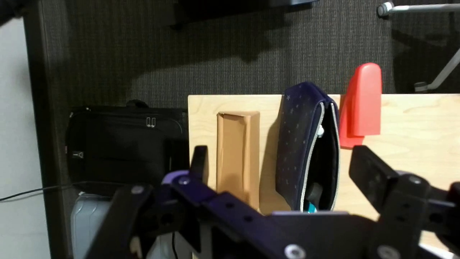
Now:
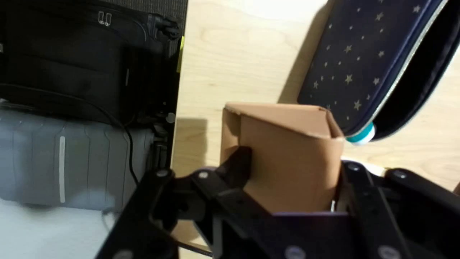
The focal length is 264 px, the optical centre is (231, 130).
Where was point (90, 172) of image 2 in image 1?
hidden
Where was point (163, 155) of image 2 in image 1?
hidden
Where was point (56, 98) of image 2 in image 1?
[119, 187]
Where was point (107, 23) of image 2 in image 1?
[152, 125]
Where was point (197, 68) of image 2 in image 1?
hidden
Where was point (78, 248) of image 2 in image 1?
out of view
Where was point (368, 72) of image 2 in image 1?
[289, 177]
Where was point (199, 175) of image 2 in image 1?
on the gripper
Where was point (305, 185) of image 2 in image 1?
out of view
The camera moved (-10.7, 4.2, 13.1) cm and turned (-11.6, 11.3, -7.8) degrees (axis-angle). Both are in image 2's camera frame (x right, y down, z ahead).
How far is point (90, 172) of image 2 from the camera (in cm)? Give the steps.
Same point in image 1: hidden, so can't triangulate
Depth by eye ≈ 89.7 cm
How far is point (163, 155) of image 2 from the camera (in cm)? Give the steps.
Same point in image 1: hidden, so can't triangulate
Depth by eye ≈ 96.9 cm
